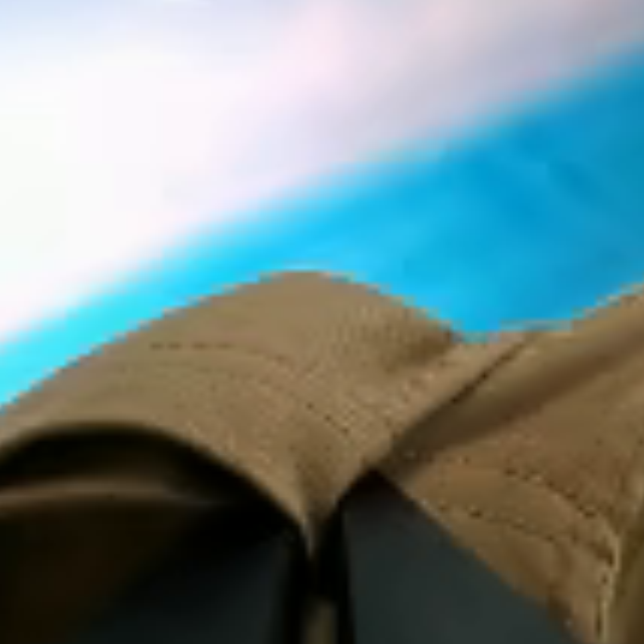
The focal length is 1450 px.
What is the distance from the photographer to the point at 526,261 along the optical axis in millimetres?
936

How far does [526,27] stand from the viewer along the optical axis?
109.9 centimetres

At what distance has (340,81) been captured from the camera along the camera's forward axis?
99.4 cm

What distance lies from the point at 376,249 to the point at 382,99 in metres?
0.143

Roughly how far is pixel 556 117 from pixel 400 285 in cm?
22.9

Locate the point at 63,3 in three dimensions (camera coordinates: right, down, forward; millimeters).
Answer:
(-173, -213, 958)

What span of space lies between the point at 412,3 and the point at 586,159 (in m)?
0.182

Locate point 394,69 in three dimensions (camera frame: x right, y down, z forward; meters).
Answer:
(0.051, -0.179, 1.020)

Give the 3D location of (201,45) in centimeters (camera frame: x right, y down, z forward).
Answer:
(-8.1, -18.7, 97.2)

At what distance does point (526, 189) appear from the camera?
0.979m

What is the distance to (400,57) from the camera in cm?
102.9

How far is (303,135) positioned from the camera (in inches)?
37.34

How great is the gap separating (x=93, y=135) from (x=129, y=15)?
121mm

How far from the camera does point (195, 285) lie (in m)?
0.842

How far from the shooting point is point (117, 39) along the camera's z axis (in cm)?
95.2

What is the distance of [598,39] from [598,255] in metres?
0.240

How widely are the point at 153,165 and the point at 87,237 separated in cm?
7.7

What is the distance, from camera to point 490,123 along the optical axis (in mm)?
1013
